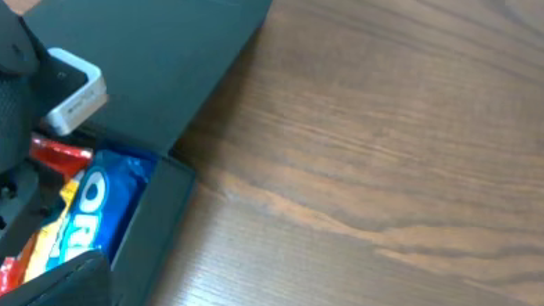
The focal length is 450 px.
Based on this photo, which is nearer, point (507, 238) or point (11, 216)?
point (11, 216)

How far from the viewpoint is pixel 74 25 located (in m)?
0.425

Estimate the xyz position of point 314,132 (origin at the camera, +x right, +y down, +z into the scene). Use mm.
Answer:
(41, -19, 412)

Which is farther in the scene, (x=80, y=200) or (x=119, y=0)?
(x=119, y=0)

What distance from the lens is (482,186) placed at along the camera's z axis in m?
0.378

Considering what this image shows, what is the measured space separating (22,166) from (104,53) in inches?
7.10

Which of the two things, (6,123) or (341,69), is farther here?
(341,69)

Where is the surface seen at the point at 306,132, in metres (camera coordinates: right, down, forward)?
(0.033, -0.019, 0.413)

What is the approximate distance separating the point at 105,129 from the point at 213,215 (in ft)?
0.389

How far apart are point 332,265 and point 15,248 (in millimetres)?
232

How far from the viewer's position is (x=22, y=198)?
0.807 ft

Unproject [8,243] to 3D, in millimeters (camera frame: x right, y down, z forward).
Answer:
(-132, 45, 248)

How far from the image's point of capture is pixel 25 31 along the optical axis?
0.209 meters

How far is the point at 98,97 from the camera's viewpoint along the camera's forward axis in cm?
28.0

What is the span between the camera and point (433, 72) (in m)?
0.405

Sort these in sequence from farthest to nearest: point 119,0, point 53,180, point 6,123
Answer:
1. point 119,0
2. point 53,180
3. point 6,123

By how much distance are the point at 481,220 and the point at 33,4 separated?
0.489 m

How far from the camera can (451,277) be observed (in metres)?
0.369

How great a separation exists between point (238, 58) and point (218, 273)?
0.650 ft

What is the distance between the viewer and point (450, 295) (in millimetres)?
366

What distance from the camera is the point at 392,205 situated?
388mm

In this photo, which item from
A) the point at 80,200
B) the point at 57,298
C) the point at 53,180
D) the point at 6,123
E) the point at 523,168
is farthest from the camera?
the point at 523,168

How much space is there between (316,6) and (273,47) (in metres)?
0.061
